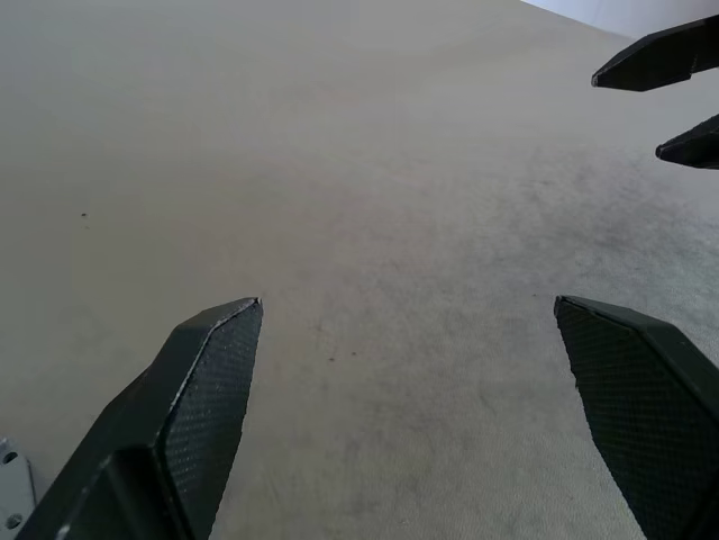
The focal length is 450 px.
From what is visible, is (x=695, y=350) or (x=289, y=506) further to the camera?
(x=289, y=506)

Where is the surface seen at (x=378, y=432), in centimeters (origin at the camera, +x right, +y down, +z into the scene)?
(0.6, 5.0, 13.8)

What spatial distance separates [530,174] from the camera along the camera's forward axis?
24.3 cm

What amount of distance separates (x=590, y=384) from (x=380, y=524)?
6.9 centimetres

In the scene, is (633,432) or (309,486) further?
(309,486)

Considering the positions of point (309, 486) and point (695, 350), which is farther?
point (309, 486)

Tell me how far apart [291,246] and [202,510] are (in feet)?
0.432

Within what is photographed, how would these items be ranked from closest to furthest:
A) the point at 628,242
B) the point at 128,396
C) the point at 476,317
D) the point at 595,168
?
the point at 128,396 → the point at 476,317 → the point at 628,242 → the point at 595,168

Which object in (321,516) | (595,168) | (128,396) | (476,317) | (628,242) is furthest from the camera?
(595,168)

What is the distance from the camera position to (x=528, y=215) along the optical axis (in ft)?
0.716

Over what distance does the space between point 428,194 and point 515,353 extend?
95 mm

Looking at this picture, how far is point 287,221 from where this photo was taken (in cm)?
20.2

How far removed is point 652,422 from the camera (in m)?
0.070

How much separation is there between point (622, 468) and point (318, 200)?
0.549ft

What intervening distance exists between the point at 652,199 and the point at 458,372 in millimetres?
164

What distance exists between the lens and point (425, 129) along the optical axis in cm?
26.8

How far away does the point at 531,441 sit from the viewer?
14.0cm

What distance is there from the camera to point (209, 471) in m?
0.071

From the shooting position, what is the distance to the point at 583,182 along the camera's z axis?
242 millimetres

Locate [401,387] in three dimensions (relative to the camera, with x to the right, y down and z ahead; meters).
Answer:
(0.015, 0.039, 0.150)

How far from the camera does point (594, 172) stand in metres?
0.250

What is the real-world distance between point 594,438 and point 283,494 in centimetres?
8.1

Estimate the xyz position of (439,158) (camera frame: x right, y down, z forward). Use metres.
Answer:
(0.046, -0.064, 0.248)
